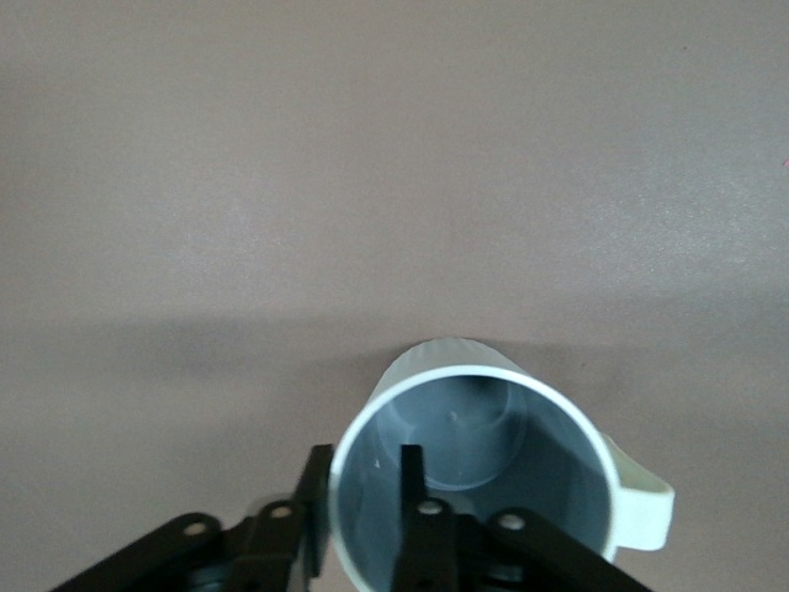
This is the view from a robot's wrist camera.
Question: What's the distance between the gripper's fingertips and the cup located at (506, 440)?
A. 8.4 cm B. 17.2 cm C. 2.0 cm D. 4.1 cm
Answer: A

